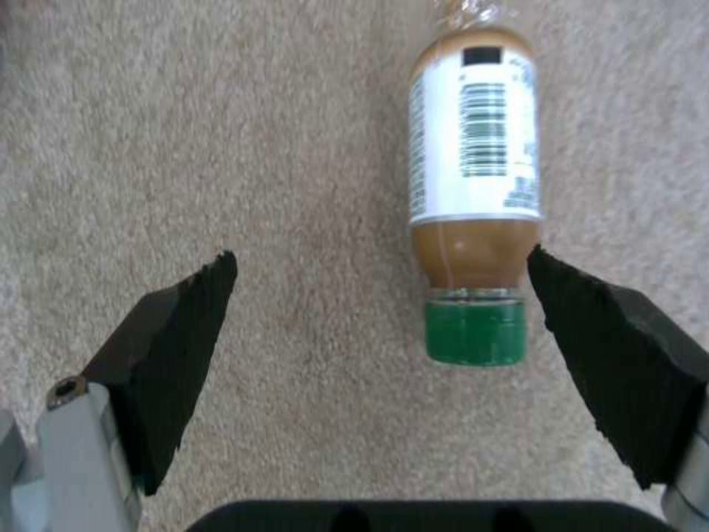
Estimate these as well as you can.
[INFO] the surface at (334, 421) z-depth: 17.7 cm
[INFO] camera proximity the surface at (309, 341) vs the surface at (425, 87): the surface at (425, 87)
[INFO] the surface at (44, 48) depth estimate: 19.0 cm
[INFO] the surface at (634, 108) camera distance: 17.9 cm
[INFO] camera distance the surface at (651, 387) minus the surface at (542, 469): -9.6 cm
